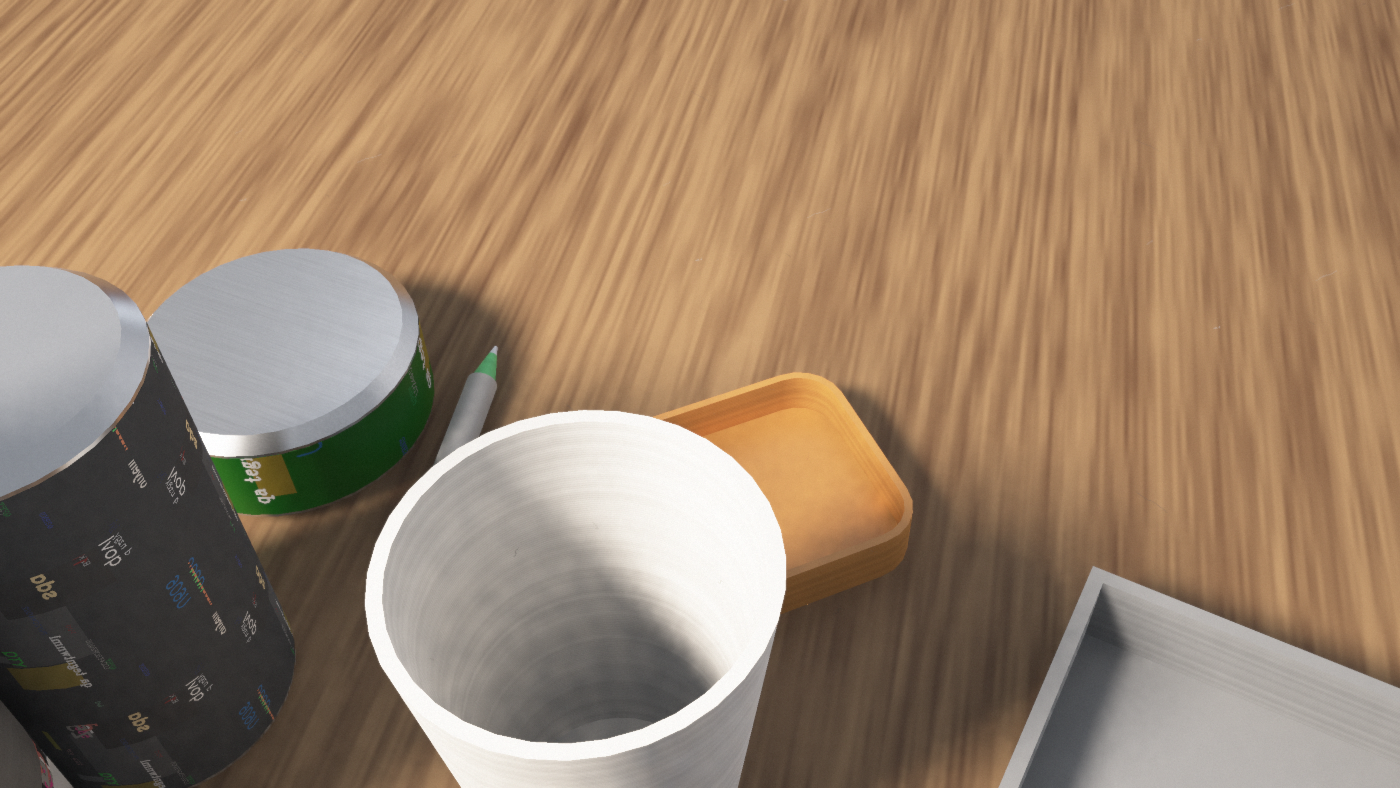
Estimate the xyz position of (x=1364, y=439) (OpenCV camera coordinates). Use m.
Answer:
(0.198, 0.014, 0.386)

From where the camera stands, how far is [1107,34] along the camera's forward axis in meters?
0.536

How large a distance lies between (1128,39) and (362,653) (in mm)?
391

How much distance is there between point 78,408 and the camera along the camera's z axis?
0.789 ft

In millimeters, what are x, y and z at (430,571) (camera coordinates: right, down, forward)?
(-53, 35, 256)

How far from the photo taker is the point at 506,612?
11.21 inches

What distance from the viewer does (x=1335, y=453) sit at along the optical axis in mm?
382

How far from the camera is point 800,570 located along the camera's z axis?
1.113 feet

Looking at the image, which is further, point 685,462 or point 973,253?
point 973,253

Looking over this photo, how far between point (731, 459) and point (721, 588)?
0.034m

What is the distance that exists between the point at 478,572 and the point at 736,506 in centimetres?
5.9

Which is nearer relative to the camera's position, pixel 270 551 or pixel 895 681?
pixel 895 681

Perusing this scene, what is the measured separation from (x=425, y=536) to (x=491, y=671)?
5.0 centimetres

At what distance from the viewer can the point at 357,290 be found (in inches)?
15.33

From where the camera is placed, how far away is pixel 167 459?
0.861 feet

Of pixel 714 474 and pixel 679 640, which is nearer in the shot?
pixel 714 474

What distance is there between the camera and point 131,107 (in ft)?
1.699
